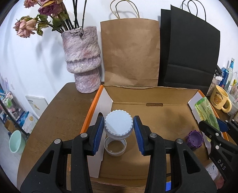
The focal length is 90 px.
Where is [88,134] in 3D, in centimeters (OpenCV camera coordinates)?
(-2.7, 3.7, 7.4)

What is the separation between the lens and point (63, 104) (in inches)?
11.53

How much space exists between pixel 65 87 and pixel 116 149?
36.2cm

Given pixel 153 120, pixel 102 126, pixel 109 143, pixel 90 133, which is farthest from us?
pixel 153 120

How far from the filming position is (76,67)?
25.7 cm

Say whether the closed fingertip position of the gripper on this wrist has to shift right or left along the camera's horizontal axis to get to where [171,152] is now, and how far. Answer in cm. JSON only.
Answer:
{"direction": "right", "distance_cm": 4.7}

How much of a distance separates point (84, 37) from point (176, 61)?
284 millimetres

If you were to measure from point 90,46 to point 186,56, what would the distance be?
300 mm

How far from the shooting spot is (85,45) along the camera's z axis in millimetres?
229

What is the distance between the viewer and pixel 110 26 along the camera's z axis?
0.246 m

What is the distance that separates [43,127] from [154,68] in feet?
1.386

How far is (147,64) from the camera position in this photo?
0.286m

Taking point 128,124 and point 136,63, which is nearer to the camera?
point 128,124

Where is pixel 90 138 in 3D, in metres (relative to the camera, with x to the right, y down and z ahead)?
(-0.024, 0.038, 0.070)

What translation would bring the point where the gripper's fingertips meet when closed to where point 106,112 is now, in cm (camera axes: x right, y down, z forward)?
(-3.1, 1.2, 9.9)

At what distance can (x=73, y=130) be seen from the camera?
0.689ft

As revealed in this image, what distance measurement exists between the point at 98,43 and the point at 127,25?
0.132 m

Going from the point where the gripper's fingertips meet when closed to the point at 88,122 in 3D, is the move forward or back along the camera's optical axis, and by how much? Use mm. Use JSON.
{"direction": "forward", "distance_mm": 24}

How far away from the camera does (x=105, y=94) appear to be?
24.8 centimetres

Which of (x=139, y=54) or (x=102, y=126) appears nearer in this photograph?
(x=102, y=126)

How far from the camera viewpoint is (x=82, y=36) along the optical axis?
0.210m

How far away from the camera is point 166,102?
26.8 centimetres

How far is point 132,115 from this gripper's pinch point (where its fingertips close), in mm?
127

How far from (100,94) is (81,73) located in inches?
5.01

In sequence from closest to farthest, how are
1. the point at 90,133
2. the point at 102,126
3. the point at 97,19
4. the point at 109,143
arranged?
the point at 90,133 < the point at 102,126 < the point at 109,143 < the point at 97,19

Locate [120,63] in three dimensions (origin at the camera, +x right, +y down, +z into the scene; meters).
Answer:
(0.009, -0.109, 0.305)

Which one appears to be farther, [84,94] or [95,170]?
[84,94]
